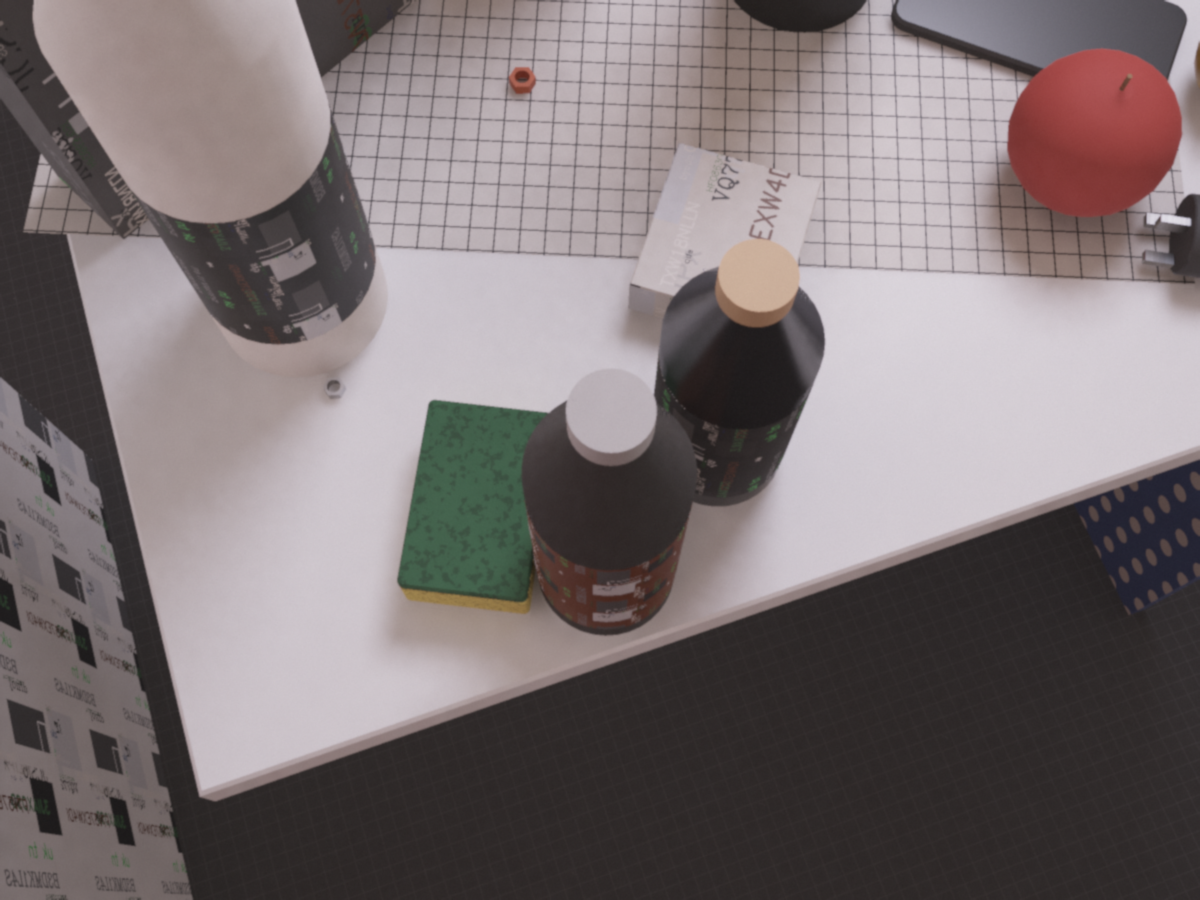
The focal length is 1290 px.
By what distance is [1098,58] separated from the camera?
633 mm

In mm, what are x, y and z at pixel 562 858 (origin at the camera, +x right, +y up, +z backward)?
(-38, -414, -1304)

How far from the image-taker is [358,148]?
0.698 m

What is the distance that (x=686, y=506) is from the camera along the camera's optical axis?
0.478 meters

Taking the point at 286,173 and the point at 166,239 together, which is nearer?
the point at 286,173

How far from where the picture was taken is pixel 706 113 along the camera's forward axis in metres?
0.706

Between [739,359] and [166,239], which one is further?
[166,239]

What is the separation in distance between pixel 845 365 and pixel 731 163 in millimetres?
119

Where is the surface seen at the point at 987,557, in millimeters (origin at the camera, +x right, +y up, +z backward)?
(425, -118, -1412)

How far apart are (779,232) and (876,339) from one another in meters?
0.075

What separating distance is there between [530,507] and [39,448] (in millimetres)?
952

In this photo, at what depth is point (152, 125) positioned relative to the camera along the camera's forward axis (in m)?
0.444

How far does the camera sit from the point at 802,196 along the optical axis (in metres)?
0.657

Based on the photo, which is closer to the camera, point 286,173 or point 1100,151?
point 286,173

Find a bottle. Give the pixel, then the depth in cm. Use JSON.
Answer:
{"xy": [608, 503], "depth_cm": 45.4}

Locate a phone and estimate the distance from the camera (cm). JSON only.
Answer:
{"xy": [1046, 29], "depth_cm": 71.6}

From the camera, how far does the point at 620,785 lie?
4.359 feet

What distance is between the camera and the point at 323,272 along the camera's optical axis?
57.2cm

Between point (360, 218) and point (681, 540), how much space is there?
0.698ft
